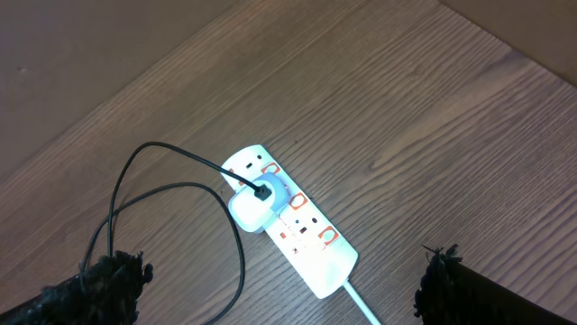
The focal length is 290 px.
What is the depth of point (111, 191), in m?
0.439
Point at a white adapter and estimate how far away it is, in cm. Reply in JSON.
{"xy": [248, 208], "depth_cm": 32.7}
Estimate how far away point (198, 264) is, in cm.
37.7
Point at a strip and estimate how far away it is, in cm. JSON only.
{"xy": [293, 221], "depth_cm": 34.5}
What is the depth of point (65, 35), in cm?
39.6
